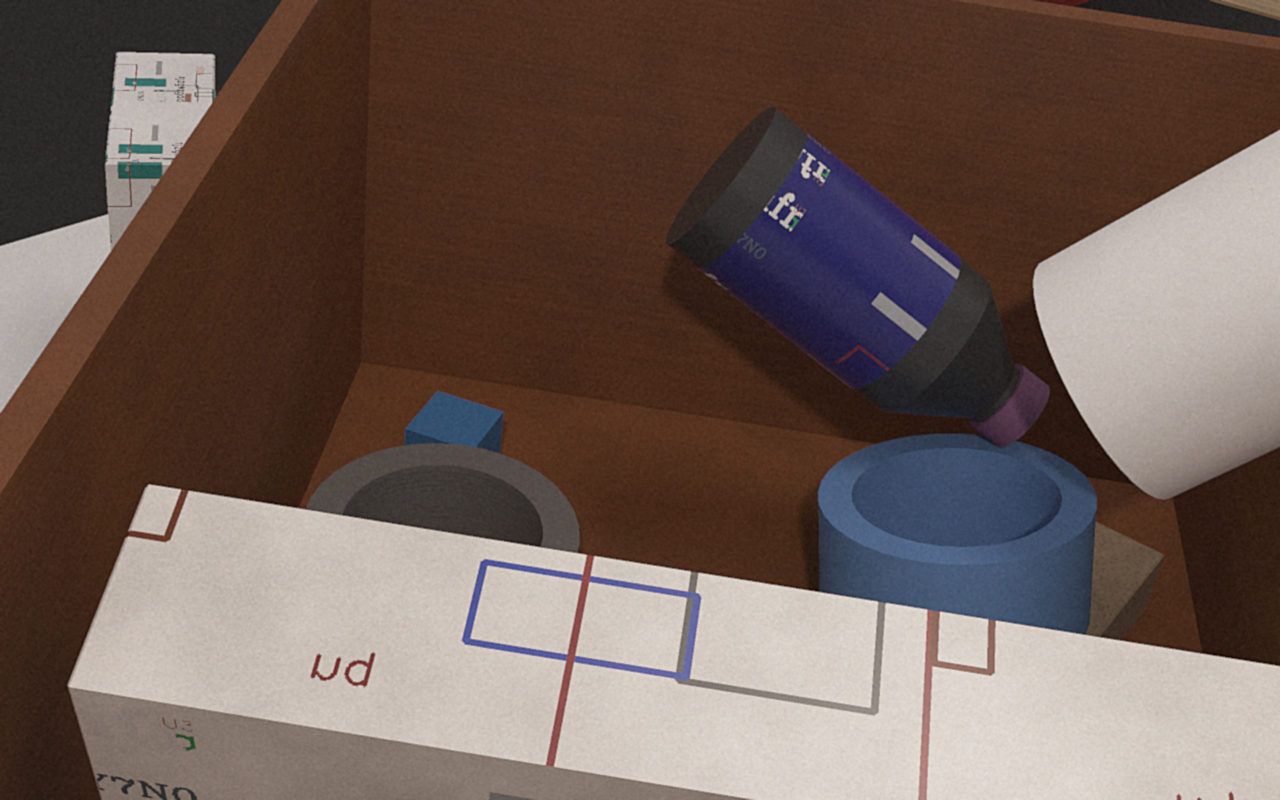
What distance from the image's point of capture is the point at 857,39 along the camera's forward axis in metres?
0.749

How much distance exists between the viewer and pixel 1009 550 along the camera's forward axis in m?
0.648

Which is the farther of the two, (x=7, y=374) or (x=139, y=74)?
(x=7, y=374)

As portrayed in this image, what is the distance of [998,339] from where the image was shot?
0.693m

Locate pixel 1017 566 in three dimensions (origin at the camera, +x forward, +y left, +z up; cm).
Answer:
(64.4, -13.0, -5.7)

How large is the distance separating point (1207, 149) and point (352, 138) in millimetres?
347

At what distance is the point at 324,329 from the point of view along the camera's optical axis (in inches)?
30.44

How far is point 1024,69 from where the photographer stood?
748mm

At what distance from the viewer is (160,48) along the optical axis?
2713 millimetres

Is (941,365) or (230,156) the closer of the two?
(230,156)

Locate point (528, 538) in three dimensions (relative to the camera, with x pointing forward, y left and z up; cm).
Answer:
(73.2, 4.4, -5.4)

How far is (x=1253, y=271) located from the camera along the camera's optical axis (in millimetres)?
567

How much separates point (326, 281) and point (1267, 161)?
0.371m

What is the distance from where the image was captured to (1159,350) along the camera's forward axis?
583mm

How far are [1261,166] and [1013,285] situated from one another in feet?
0.753

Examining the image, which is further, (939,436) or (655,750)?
(939,436)

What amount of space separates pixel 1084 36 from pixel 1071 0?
8.453ft
